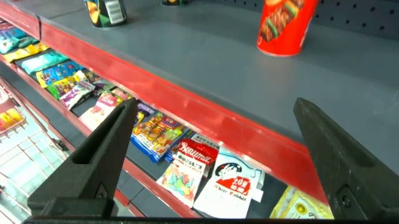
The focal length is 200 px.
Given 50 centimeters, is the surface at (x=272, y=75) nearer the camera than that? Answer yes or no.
yes

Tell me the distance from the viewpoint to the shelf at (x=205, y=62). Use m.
Close to 0.286 meters.

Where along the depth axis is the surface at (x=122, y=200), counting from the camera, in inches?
I'd say 37.9 inches.

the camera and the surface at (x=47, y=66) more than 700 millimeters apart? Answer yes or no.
yes

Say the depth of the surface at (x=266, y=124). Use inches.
Estimated at 8.0 inches.

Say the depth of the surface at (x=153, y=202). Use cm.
Its depth is about 96.0 centimeters.

